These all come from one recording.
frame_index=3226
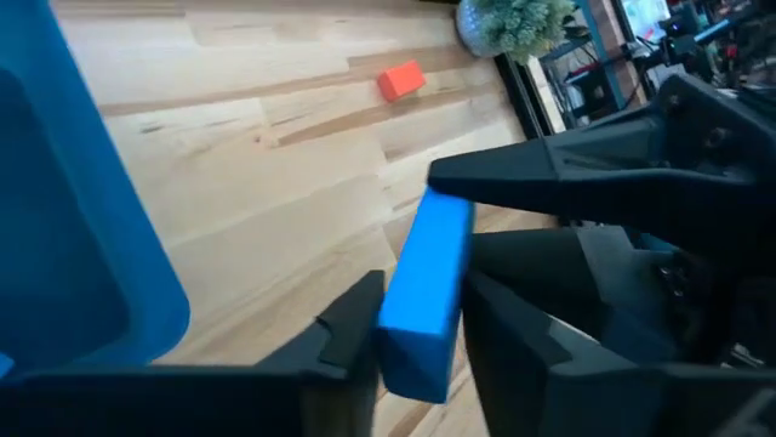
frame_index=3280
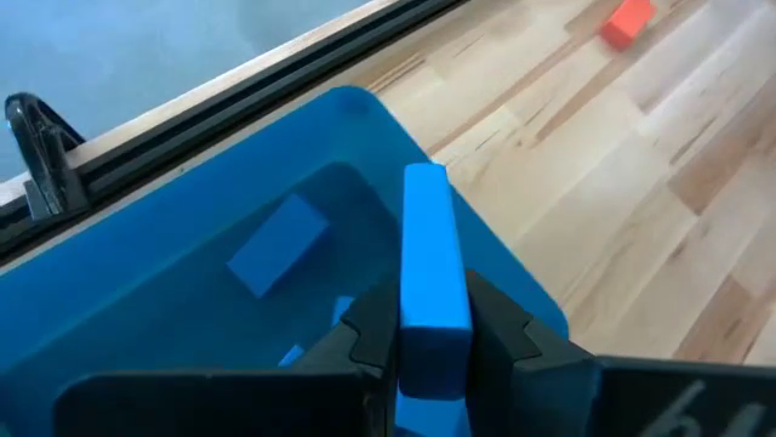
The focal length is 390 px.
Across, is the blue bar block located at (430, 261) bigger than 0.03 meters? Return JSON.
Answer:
{"estimate": false}
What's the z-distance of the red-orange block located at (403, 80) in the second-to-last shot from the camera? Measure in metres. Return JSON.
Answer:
{"estimate_m": 0.43}
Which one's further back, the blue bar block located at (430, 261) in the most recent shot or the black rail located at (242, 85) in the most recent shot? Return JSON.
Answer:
{"estimate": "black rail"}
